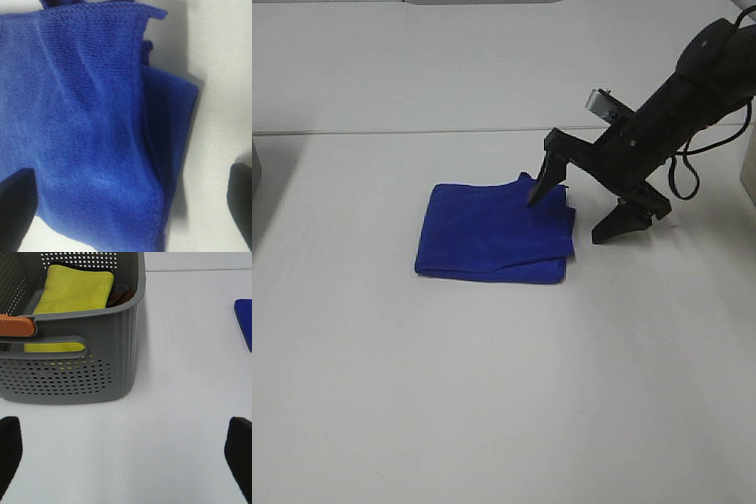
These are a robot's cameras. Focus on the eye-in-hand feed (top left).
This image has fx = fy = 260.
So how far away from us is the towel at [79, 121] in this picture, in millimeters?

Looks like 140 mm.

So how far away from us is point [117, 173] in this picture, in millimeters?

Looks like 136 mm.

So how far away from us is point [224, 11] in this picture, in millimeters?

Looks like 99 mm.

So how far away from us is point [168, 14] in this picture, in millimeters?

Looks like 111 mm.

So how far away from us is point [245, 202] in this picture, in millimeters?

Looks like 107 mm.

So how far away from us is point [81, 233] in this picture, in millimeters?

Looks like 172 mm.

